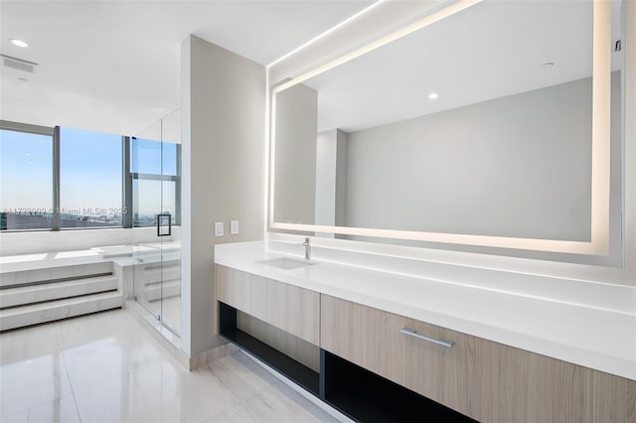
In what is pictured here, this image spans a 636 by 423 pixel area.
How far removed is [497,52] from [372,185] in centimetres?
96

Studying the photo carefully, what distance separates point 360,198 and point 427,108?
2.27 ft

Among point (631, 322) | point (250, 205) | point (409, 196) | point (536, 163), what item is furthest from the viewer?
point (250, 205)

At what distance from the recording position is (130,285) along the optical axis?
12.3ft

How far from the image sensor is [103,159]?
5.26 m

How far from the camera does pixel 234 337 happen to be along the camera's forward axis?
228 centimetres

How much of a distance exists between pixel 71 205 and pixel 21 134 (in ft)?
3.99

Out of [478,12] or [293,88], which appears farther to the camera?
[293,88]

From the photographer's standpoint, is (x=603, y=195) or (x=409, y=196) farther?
(x=409, y=196)

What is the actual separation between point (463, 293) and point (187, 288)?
1.92 metres

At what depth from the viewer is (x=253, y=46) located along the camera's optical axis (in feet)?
7.48

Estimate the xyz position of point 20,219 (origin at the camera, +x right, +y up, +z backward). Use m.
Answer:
(-4.54, -0.13, -4.42)

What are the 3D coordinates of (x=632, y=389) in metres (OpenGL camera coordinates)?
(0.86, -0.49, -0.79)

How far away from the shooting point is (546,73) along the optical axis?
1.31 m

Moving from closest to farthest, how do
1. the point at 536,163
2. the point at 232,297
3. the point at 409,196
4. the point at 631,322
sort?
the point at 631,322 < the point at 536,163 < the point at 409,196 < the point at 232,297

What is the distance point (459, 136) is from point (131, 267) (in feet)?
13.2

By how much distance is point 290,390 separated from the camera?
202 centimetres

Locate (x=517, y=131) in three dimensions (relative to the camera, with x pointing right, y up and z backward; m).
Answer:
(0.94, 0.38, -1.37)

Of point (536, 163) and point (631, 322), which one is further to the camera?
point (536, 163)

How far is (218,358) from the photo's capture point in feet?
7.84

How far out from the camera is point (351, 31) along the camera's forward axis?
2.01 m

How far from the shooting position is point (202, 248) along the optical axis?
7.39 feet

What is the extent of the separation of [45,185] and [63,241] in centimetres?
95
